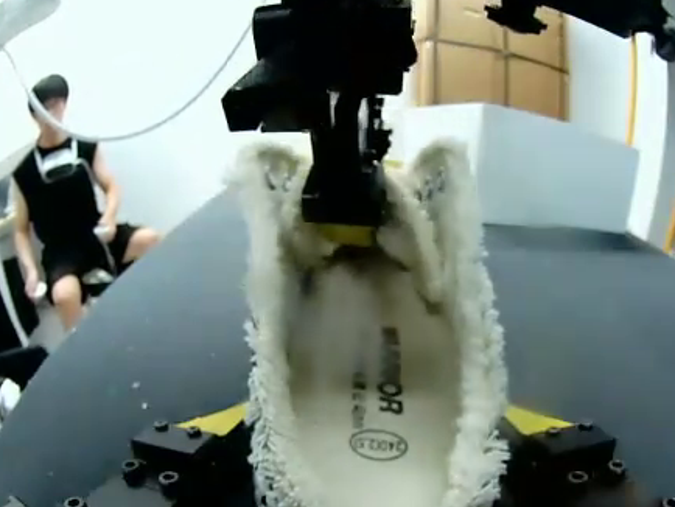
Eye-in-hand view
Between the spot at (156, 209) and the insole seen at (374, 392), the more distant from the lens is the spot at (156, 209).
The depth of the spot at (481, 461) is 6.7 centimetres.
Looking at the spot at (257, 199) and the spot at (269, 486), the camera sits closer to the spot at (269, 486).
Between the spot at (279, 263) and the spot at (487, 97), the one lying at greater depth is the spot at (487, 97).
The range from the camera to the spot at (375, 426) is 9.8 centimetres.
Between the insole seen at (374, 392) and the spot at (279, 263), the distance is 5.7 centimetres.
